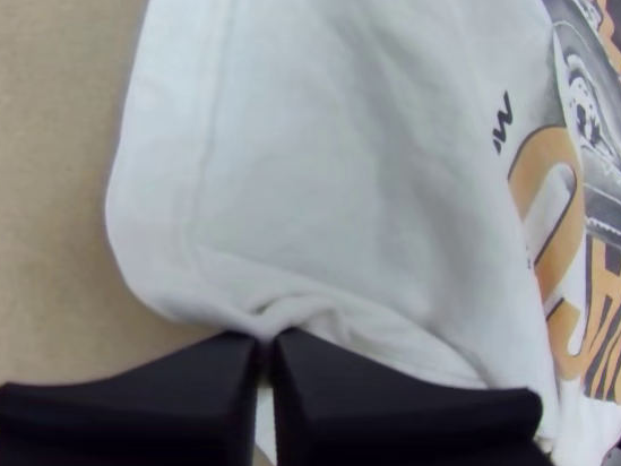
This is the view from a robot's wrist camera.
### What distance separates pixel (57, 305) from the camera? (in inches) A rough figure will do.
4 in

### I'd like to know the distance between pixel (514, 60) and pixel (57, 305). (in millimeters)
213 mm

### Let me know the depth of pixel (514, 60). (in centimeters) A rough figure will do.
15 cm

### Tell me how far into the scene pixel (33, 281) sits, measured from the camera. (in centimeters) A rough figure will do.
10 cm

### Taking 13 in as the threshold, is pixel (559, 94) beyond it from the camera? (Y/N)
N

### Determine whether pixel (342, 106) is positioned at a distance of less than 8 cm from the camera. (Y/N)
N

